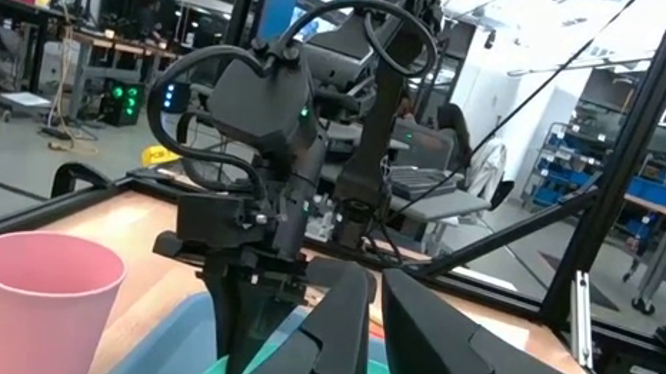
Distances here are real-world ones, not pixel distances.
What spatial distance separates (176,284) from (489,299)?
51.3 centimetres

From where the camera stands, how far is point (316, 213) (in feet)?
2.756

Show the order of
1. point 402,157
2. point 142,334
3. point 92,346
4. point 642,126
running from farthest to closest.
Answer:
point 402,157 > point 642,126 > point 142,334 > point 92,346

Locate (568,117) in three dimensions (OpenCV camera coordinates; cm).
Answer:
(254.1, -74.6, 505.0)

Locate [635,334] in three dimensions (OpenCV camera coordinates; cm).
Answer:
(53.0, 26.0, 80.3)

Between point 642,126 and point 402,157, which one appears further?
point 402,157

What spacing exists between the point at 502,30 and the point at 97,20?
423.3cm

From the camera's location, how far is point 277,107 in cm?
29.9

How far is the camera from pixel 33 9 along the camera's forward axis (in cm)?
403.0

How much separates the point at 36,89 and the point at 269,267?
16.914ft

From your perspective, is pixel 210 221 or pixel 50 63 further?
pixel 50 63

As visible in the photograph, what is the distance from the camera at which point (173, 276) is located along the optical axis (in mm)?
533

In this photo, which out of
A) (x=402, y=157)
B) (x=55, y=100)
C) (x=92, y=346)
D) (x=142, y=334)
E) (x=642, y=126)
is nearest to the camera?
(x=92, y=346)

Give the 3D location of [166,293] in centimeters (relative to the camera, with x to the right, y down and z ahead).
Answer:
(-17.9, 11.5, 49.0)

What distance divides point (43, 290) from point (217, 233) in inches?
4.86

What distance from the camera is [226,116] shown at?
11.67 inches

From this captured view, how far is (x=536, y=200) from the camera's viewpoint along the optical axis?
5.042 meters

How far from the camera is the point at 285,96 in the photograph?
0.991 ft

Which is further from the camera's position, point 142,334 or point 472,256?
point 472,256

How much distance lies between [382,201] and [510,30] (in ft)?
16.761

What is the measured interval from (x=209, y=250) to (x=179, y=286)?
0.181 m

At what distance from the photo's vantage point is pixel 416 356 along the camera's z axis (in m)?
0.077

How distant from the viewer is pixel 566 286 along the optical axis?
0.753 metres
